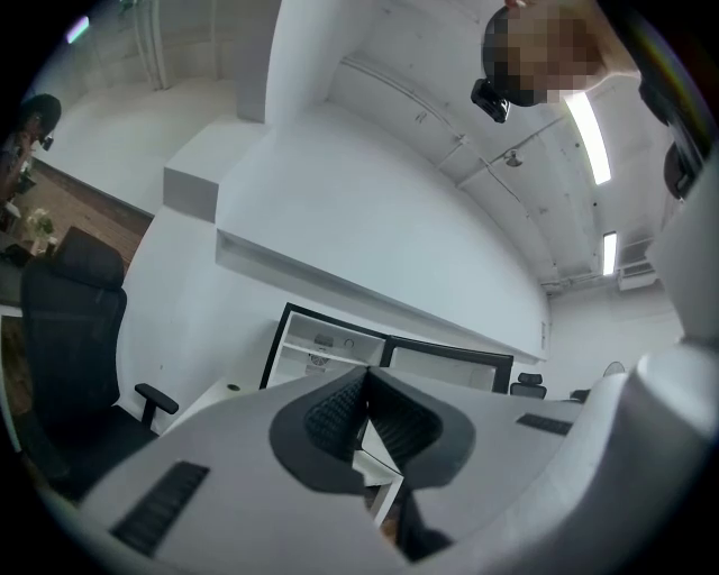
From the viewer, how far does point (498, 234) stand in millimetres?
1986

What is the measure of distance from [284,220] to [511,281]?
2.799 metres

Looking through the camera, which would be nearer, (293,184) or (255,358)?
(255,358)

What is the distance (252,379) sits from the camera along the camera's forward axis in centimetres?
77.4

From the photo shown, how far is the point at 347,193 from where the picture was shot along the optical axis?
1.067 m

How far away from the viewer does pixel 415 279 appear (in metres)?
1.179

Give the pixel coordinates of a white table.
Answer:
(212,394)

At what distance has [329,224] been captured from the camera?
975 mm

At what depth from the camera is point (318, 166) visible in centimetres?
100.8

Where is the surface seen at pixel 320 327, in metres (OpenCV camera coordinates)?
(-0.189, 0.193, 0.768)

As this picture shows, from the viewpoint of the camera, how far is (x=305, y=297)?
98.0cm

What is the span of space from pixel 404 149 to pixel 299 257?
1605mm

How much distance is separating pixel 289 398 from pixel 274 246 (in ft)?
2.958

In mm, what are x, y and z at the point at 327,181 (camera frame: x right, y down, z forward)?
(-226, -702, 1018)

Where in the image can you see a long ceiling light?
[590, 134]

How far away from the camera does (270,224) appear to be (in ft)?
2.703

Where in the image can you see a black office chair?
[66,336]

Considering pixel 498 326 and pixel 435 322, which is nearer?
pixel 435 322

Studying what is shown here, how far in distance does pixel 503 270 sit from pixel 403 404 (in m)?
2.627
